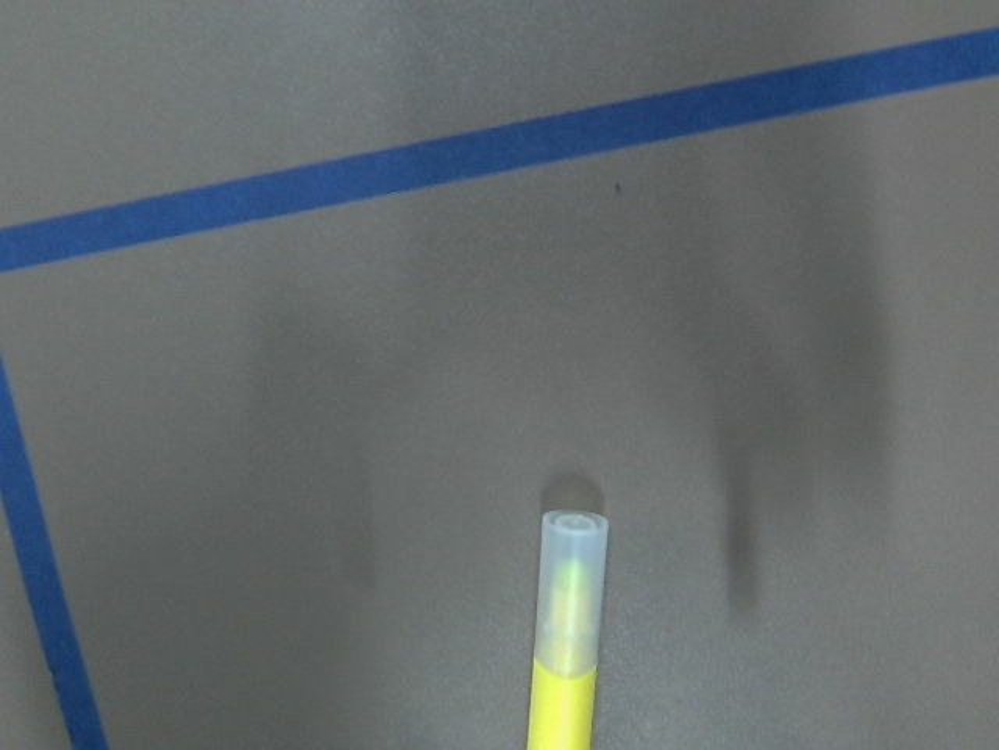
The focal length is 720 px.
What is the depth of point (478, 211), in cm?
16.8
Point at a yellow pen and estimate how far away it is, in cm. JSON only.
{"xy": [573, 535], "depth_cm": 17.0}
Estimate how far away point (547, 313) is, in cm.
17.1
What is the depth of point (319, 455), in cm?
17.9
